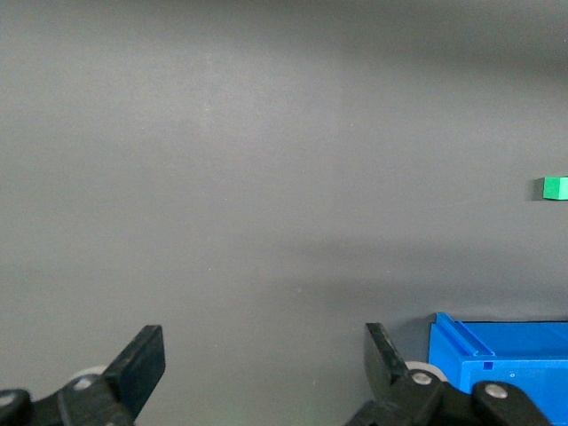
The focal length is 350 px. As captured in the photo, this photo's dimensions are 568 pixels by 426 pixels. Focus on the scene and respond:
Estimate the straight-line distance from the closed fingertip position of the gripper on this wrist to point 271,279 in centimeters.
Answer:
43.3

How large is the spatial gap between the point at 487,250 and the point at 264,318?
40.5 centimetres

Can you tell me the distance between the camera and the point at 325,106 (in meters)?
0.548

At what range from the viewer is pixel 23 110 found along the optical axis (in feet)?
1.786

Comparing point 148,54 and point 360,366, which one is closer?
point 148,54

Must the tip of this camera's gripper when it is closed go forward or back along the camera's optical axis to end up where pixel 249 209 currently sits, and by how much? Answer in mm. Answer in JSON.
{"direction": "forward", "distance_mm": 411}

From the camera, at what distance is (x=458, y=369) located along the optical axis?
49.8cm

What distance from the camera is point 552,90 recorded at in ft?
1.796

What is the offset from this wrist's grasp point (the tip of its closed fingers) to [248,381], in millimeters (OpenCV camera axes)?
(-60, 238, 461)

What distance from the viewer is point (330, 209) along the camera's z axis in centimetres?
57.6

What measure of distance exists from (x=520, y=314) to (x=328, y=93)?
51.5cm

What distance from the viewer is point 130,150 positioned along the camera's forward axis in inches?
21.91

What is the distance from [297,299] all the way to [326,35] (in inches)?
17.10

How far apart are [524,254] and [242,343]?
51.7cm

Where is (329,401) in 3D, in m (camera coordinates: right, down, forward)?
(0.080, 0.343, 0.635)

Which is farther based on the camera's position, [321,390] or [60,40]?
[321,390]

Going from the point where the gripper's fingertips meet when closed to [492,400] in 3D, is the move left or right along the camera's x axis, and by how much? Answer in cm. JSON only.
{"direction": "right", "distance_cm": 6.6}

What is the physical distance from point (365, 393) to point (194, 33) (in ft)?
2.244

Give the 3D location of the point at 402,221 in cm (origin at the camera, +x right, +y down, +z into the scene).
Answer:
(19.5, 0.8, 58.0)

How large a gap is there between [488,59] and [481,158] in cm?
15.4

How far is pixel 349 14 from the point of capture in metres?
0.525

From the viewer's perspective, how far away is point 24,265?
0.585 metres

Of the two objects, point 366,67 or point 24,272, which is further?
point 24,272

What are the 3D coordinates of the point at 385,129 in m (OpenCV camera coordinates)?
(0.160, -0.142, 0.555)

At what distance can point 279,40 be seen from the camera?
0.531 meters
